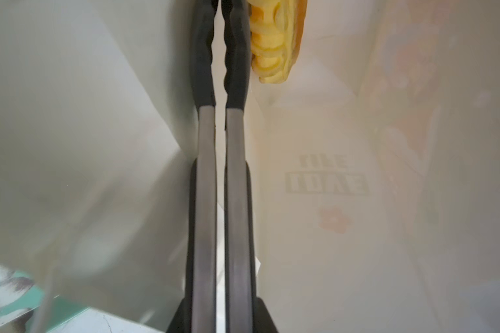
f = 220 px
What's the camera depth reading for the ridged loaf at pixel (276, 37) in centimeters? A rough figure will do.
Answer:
That's 17 centimetres.
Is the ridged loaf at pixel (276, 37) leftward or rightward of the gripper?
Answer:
Right, I think.
